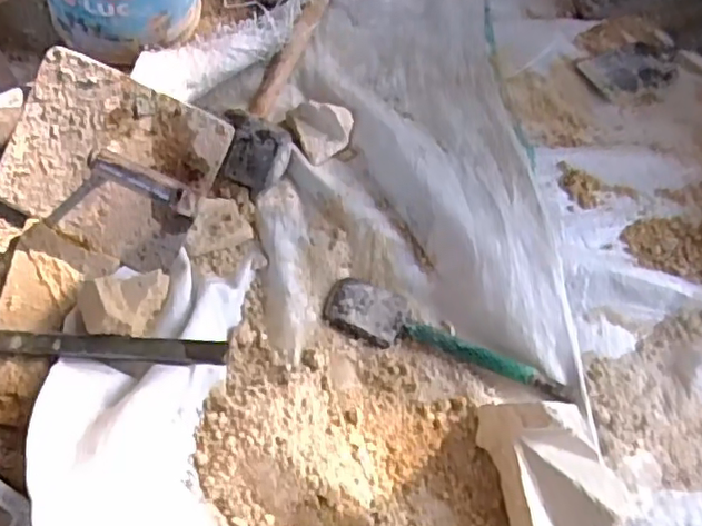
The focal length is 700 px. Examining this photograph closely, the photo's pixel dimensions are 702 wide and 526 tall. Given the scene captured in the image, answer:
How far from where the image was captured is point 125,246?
0.667 metres

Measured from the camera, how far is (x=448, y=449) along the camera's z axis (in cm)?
64.7

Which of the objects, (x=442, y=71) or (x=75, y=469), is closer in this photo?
(x=75, y=469)

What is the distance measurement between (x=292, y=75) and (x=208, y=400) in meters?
0.392

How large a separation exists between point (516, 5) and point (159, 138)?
493 millimetres

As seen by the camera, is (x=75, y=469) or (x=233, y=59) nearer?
(x=75, y=469)

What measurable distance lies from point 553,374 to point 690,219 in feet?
0.823

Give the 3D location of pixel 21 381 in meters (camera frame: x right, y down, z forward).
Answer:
(-0.290, 0.105, 0.587)

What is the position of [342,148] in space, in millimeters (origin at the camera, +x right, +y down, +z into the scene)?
(-11, -125, 764)

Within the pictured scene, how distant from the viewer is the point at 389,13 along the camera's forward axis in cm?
86.1

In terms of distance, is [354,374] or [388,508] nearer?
[388,508]

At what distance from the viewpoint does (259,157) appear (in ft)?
2.279

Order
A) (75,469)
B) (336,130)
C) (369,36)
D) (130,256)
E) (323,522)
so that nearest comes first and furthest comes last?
(75,469) < (323,522) < (130,256) < (336,130) < (369,36)

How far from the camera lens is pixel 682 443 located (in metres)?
0.679

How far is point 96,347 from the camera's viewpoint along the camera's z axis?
1.948 feet

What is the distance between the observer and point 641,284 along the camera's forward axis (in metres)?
0.725

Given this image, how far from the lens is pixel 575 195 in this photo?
0.785 meters

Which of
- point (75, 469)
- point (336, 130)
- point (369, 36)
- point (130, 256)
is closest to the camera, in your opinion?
point (75, 469)

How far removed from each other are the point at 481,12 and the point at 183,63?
0.384 metres

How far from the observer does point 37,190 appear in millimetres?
670

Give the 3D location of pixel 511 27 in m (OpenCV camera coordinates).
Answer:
(0.192, -0.287, 0.877)

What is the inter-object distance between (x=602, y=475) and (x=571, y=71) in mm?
473

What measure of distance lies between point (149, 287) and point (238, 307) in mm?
95
